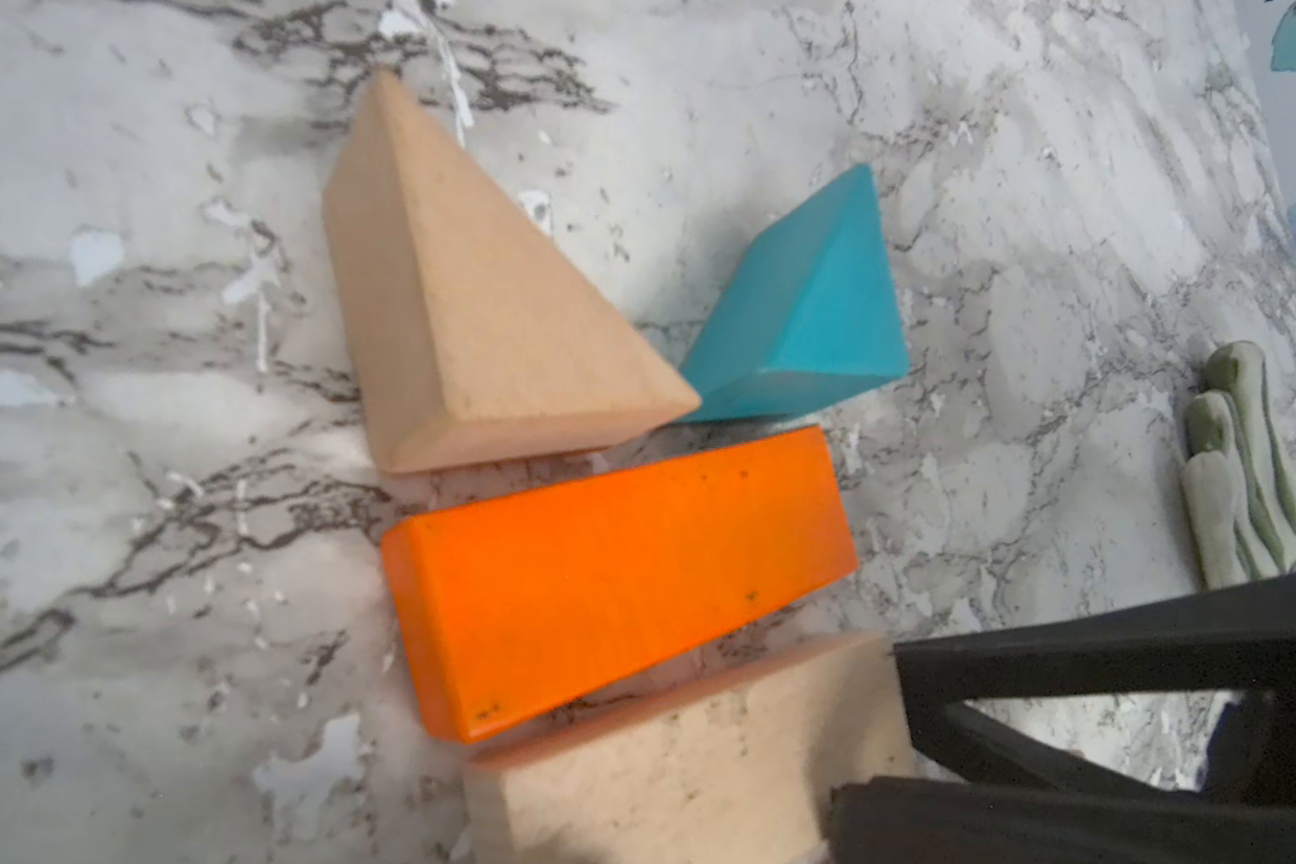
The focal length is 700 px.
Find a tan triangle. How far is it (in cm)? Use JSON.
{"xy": [504, 365], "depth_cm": 8.4}
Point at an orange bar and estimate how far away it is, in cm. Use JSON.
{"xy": [560, 586], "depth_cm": 10.1}
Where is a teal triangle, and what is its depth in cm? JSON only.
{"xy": [804, 333], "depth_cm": 11.5}
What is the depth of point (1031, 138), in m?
0.250
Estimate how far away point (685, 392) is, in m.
0.100
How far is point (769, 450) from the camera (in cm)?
12.9
